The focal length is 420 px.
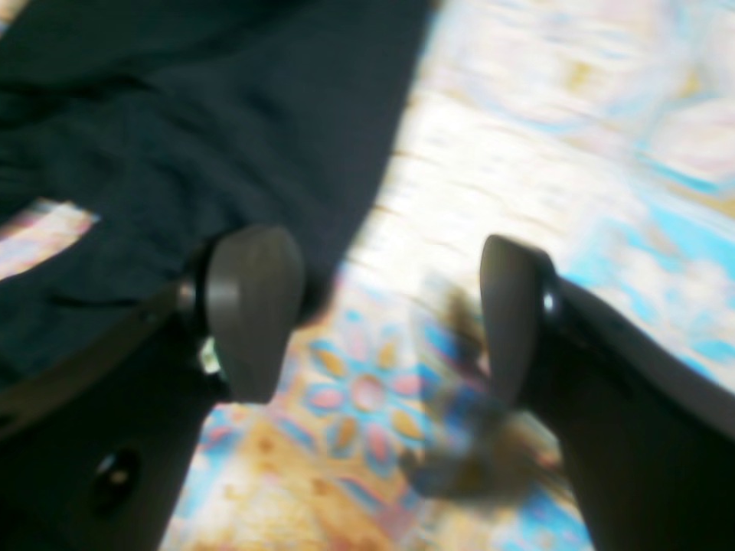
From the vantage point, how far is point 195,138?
224 mm

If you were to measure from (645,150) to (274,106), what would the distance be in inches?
6.55

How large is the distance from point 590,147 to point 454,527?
6.40 inches

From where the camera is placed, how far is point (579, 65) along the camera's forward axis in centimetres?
16.7

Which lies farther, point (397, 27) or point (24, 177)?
point (24, 177)

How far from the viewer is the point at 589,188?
0.16m

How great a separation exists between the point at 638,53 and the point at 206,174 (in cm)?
20.2

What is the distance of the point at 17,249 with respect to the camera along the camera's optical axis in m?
0.28

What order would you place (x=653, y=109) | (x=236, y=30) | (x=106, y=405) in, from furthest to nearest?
(x=236, y=30), (x=653, y=109), (x=106, y=405)

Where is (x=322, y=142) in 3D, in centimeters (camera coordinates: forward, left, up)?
(20.3, 2.1, 6.4)

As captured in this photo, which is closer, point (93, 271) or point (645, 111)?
point (645, 111)

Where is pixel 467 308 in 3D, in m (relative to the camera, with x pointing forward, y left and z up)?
(0.175, -0.042, -0.014)

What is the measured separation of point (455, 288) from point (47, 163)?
263mm

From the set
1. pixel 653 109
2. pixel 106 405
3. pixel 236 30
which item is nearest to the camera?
pixel 106 405

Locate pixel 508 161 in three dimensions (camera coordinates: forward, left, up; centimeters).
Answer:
(17.5, -5.9, 4.8)

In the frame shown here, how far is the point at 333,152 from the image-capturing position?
0.20m

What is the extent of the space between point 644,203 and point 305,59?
167 mm

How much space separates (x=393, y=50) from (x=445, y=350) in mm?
139

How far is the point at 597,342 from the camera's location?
2.74 inches

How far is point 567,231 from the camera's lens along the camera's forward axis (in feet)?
0.54

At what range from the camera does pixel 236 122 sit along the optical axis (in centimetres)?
21.6

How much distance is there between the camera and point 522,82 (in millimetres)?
174

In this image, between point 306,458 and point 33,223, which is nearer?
point 306,458
